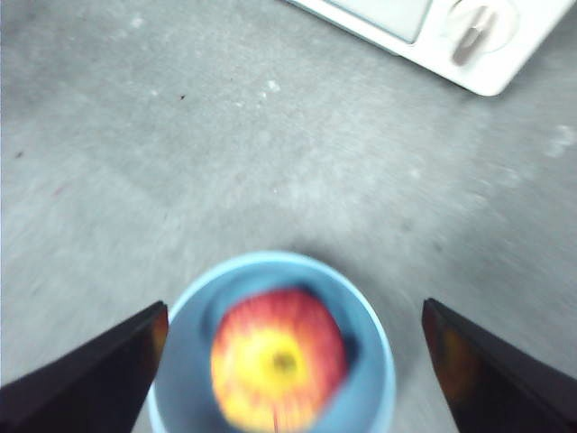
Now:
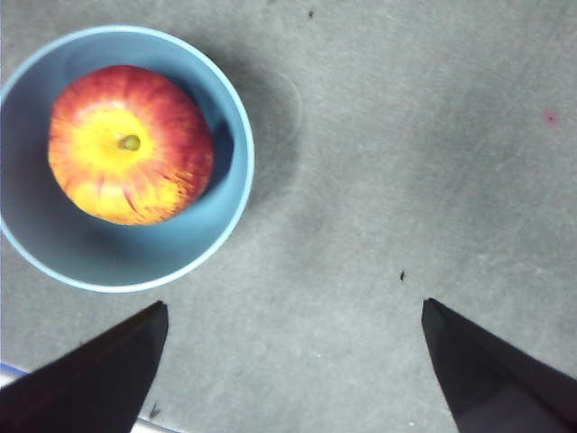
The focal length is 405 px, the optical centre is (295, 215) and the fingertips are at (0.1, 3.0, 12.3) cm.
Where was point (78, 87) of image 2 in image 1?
[237, 316]
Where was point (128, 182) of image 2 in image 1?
[279, 401]
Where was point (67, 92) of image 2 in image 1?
[226, 319]
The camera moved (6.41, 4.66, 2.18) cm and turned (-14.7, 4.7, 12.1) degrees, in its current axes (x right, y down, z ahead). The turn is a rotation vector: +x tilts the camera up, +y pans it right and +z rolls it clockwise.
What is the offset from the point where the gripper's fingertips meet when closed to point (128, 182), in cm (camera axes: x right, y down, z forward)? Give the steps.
In image 1: (279, 401)
Lens distortion: small
Corrected for the turn = (279, 401) rotated by (14.7, -4.7, -12.1) degrees = (274, 290)
Shift in x = 274 - 128 = 146 px
Pixels from centre = 274 - 295 = -21 px
Depth = (focal length * move right - pixels from centre * move ahead) / shift = (405 * 6.41 - (-21) * 2.18) / 146 = (2596.05 - (-45.78)) / 146 = 2641.83 / 146 = 18.1 cm
Right of the camera = (x - centre x) * depth / focal length = (128 - 295) * 18.1 / 405 = -7.5 cm
Down from the camera = (y - centre y) * depth / focal length = (182 - 215) * 18.1 / 405 = -1.5 cm
From the fingertips = (right, down, depth) - fingertips = (-7.5, -1.5, 18.1) - (0.1, 3.0, 12.3) = (-7.6, -4.5, 5.8) cm
Between the fingers? no
